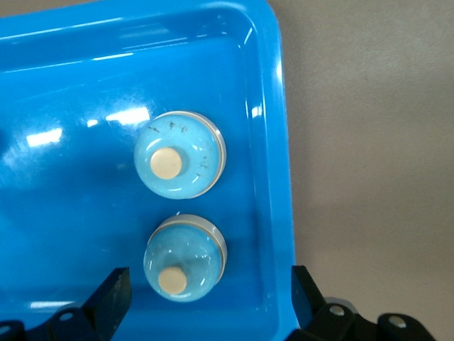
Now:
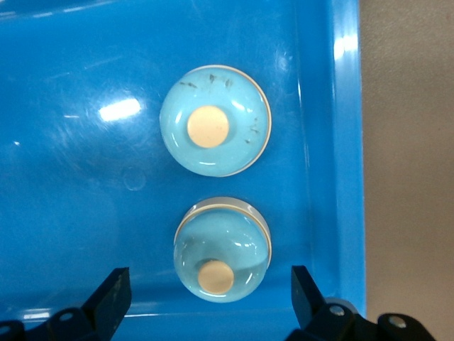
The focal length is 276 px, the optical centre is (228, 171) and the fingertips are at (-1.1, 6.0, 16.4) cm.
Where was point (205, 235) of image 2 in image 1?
[166, 246]
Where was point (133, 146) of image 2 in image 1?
[116, 169]
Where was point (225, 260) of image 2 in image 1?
[181, 266]
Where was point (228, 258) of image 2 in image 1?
[183, 265]
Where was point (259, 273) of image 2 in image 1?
[211, 278]
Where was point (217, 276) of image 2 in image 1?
[173, 279]
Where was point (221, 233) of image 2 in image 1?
[179, 244]
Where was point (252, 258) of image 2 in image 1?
[203, 265]
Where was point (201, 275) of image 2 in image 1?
[162, 278]
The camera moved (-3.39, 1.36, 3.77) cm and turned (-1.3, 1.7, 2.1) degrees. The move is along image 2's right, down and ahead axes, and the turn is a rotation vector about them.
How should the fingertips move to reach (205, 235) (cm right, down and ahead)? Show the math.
In image 1: (166, 246)
Lens distortion: small
Corrected for the turn = (166, 246) rotated by (1.3, -1.7, -2.1) degrees = (160, 242)
Shift in x = 160 - 205 = -45 px
Pixels from centre = 160 - 228 = -68 px
Depth = (focal length * move right - pixels from centre * move ahead) / shift = (276 * (-3.39) - (-68) * 3.77) / (-45) = (-935.64 - (-256.36)) / (-45) = -679.28 / (-45) = 15.1 cm
Right of the camera = (x - centre x) * depth / focal length = (205 - 228) * 15.1 / 276 = -1.3 cm
Down from the camera = (y - centre y) * depth / focal length = (235 - 171) * 15.1 / 276 = 3.5 cm
From the fingertips = (right, down, depth) - fingertips = (-1.3, 3.5, 15.1) - (-1.1, 6.0, 16.4) = (-0.2, -2.5, -1.3) cm
Between the fingers? no
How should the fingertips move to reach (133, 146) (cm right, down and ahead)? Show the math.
In image 1: (116, 169)
Lens distortion: small
Corrected for the turn = (116, 169) rotated by (1.3, -1.7, -2.1) degrees = (106, 167)
Shift in x = 106 - 133 = -27 px
Pixels from centre = 106 - 228 = -122 px
Depth = (focal length * move right - pixels from centre * move ahead) / shift = (276 * (-3.39) - (-122) * 3.77) / (-27) = (-935.64 - (-459.94)) / (-27) = -475.7 / (-27) = 17.6 cm
Right of the camera = (x - centre x) * depth / focal length = (133 - 228) * 17.6 / 276 = -6.1 cm
Down from the camera = (y - centre y) * depth / focal length = (146 - 171) * 17.6 / 276 = -1.6 cm
From the fingertips = (right, down, depth) - fingertips = (-6.1, -1.6, 17.6) - (-1.1, 6.0, 16.4) = (-5.0, -7.6, 1.2) cm
Between the fingers? no
